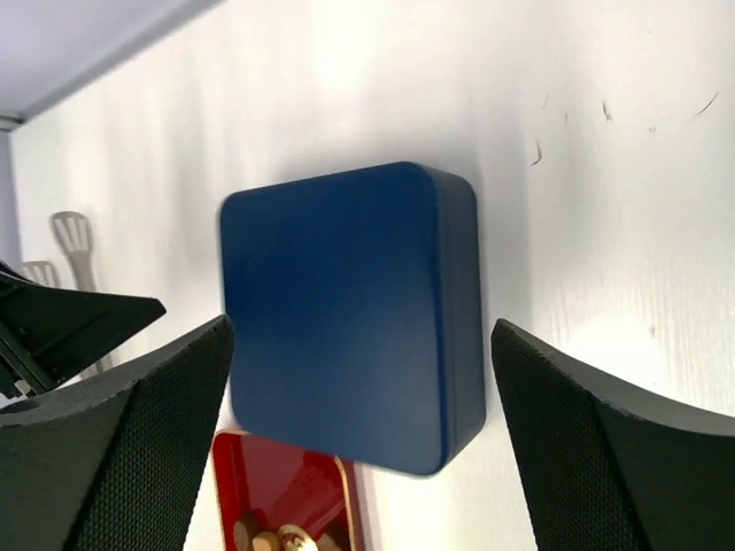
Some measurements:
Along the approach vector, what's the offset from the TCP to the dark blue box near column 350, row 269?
Around 0.095 m forward.
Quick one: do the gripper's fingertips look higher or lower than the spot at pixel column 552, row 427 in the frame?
In the frame, the gripper's fingertips appear higher than the spot at pixel column 552, row 427.
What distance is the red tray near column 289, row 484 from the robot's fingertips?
Estimated at 0.318 m.
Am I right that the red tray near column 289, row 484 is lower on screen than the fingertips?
Yes.
